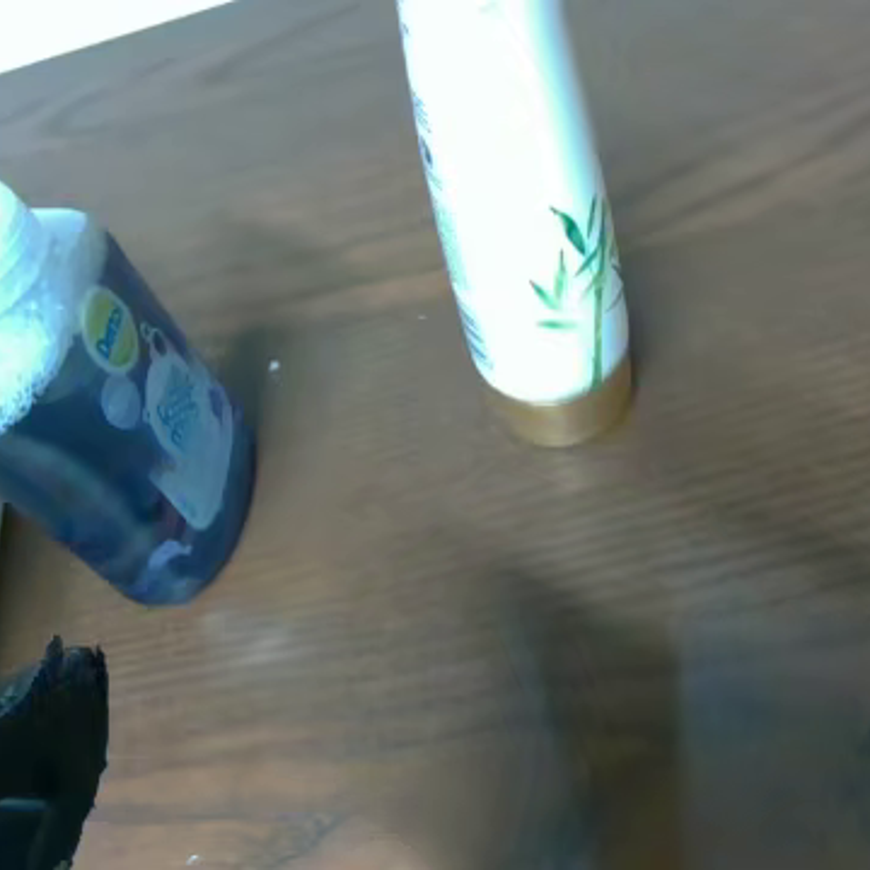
Question: fingertips—the bottle at (508, 155) distance? Use cm. Tell me briefly.
Answer: roughly 12.3 cm

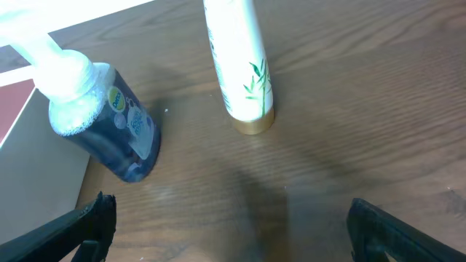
Question: fingertips—the bottle at (237, 46) distance? Use cm. Tell me briefly.
Answer: roughly 12.3 cm

